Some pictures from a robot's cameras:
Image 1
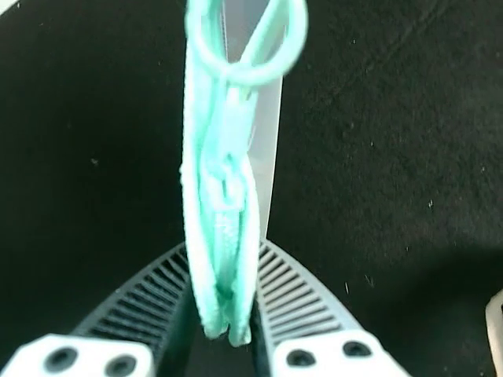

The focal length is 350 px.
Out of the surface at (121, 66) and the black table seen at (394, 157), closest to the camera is the black table seen at (394, 157).
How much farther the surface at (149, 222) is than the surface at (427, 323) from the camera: 45 mm.
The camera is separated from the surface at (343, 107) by 293 mm.
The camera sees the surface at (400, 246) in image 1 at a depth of 280 mm.
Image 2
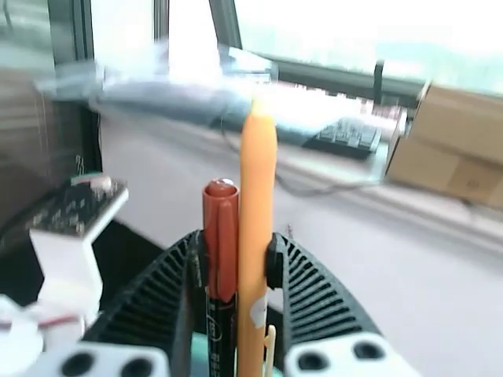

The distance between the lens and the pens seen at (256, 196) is 122 mm.
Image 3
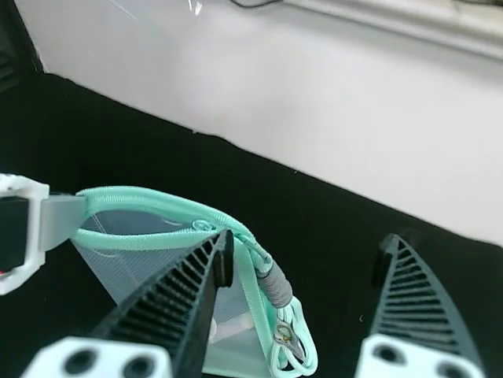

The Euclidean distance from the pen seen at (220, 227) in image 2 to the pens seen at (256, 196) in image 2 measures 19 mm.
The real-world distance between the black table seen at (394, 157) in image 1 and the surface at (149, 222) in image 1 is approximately 216 mm.
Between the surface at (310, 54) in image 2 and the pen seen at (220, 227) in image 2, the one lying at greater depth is the surface at (310, 54) in image 2.
